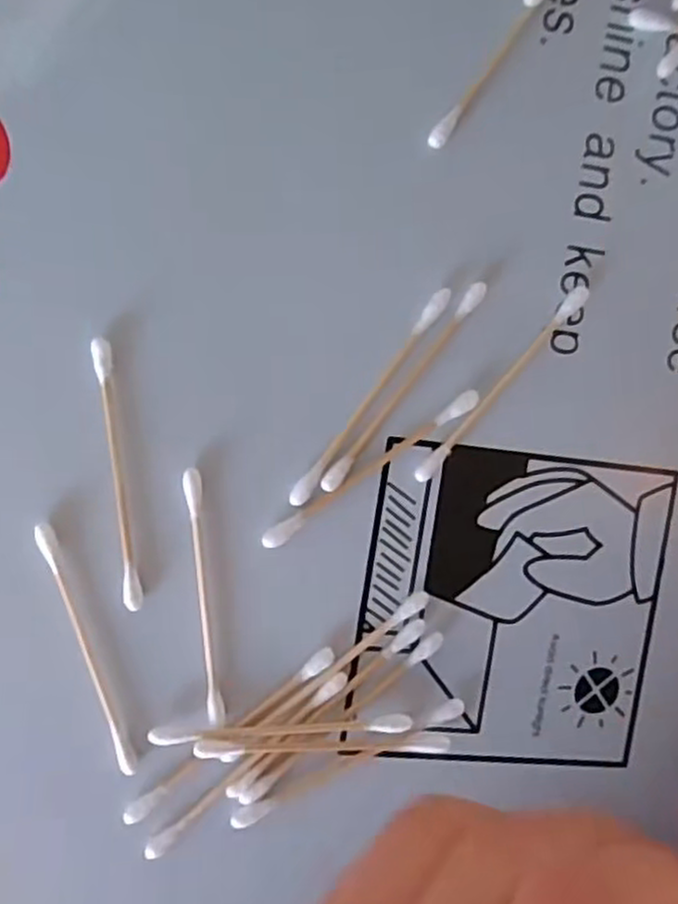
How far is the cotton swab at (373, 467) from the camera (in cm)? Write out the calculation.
Opposite edges: (262, 546), (478, 393)
True span ≈ 7.3 cm
Span in pixels = √((478 − 262)² + (546 − 393)²) = 265 px
Focal length ≈ 720 px
Depth = focal length × true span ÷ span in pixels = 720 × 7.3 ÷ 265 = 19.8 cm
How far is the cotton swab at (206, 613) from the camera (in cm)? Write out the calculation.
Opposite edges: (191, 467), (217, 726)
True span ≈ 7.1 cm
Span in pixels = √((217 − 191)² + (726 − 467)²) = 260 px
Depth = focal length × true span ÷ span in pixels = 720 × 7.1 ÷ 260 = 19.7 cm
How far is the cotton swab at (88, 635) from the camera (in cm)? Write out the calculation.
Opposite edges: (40, 522), (134, 775)
True span ≈ 7.1 cm
Span in pixels = √((134 − 40)² + (775 − 522)²) = 270 px
Depth = focal length × true span ÷ span in pixels = 720 × 7.1 ÷ 270 = 18.9 cm
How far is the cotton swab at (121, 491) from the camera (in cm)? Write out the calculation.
Opposite edges: (100, 336), (135, 612)
True span ≈ 7.3 cm
Span in pixels = √((135 − 100)² + (612 − 336)²) = 278 px
Depth = focal length × true span ÷ span in pixels = 720 × 7.3 ÷ 278 = 18.9 cm
